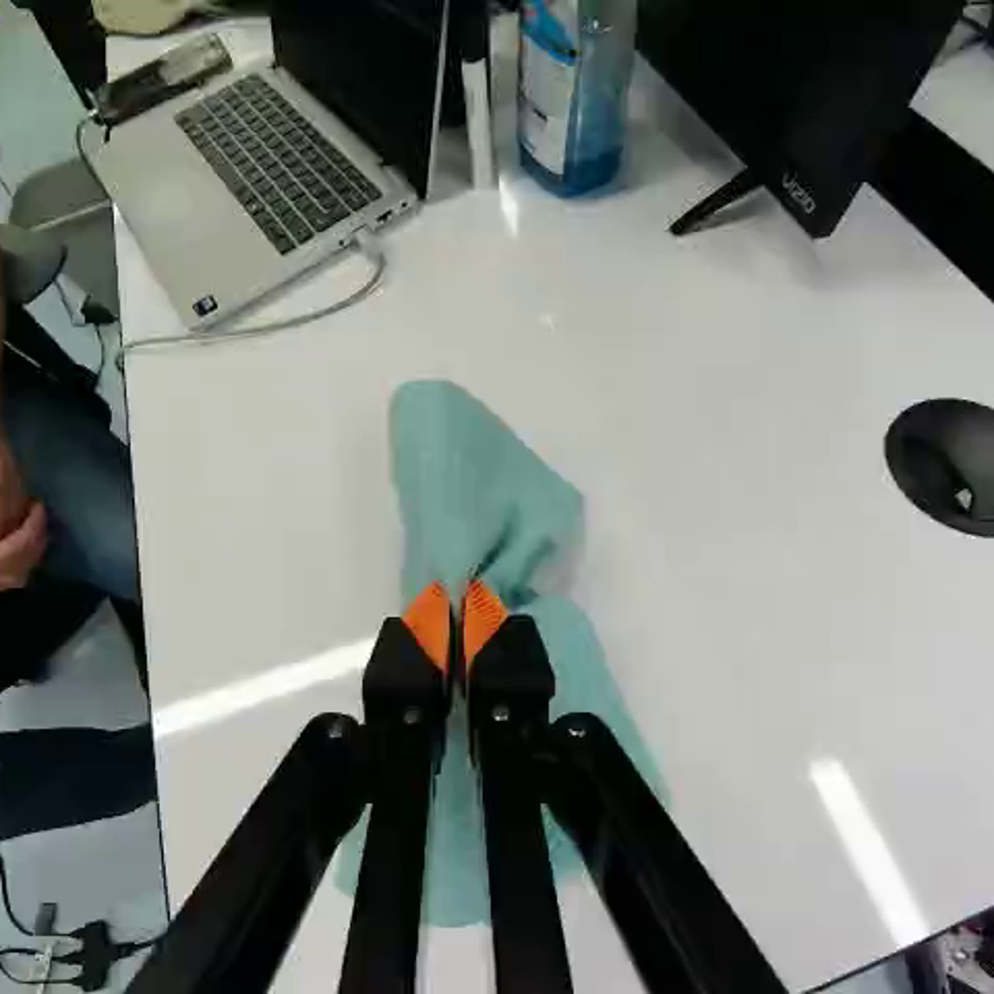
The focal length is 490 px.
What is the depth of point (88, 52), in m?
1.156
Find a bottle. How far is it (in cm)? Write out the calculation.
Position in the image: (572, 100)
Opposite edges: (519, 96), (627, 100)
Size in the image = sqrt((627 - 519)^2 + (100 - 96)^2) = 108 px
Physical size: about 8.0 cm
Distance = focal length * physical size / size in the image = 490 * 8.0 / 108 = 36.3 cm
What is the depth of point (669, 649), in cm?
26.4
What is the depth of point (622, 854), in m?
0.097
